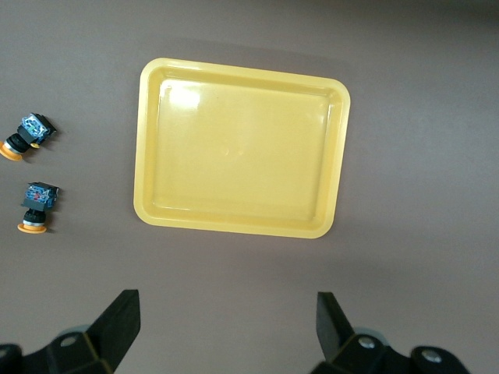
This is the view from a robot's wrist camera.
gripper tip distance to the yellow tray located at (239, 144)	37.3 centimetres
